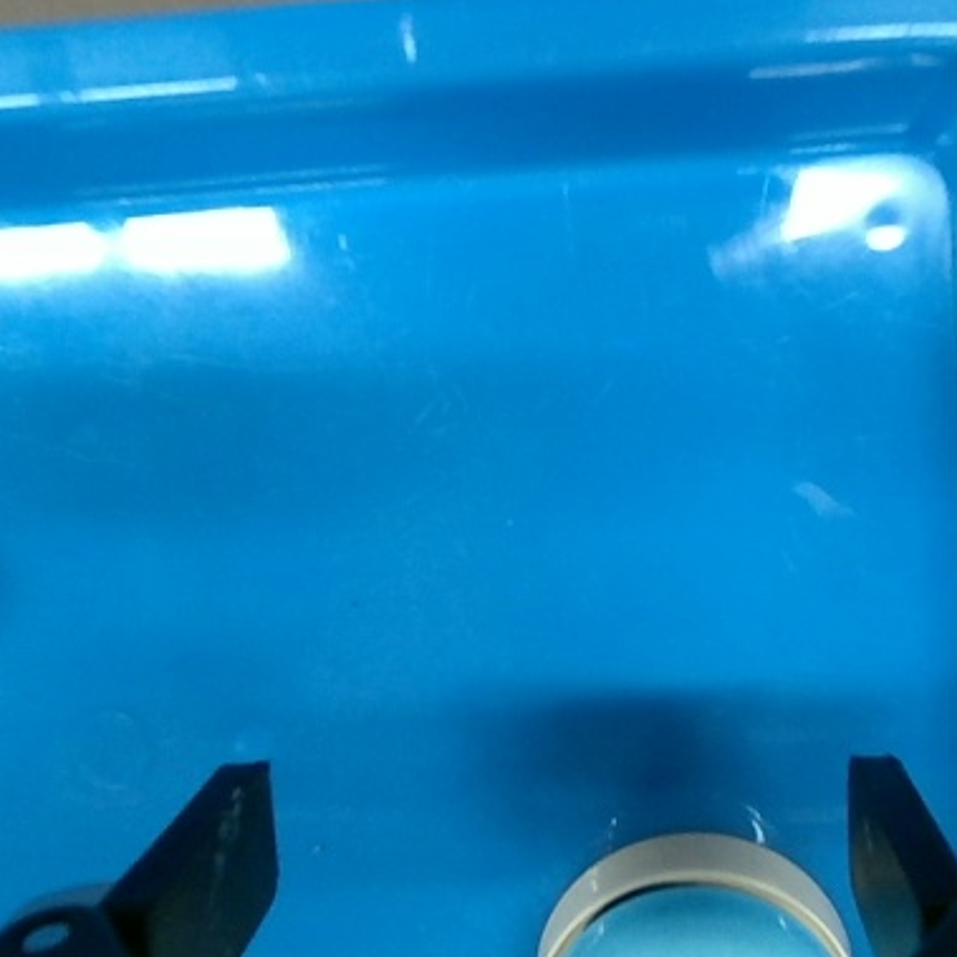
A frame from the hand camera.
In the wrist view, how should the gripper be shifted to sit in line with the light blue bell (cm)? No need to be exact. right: 2 cm and down: 3 cm
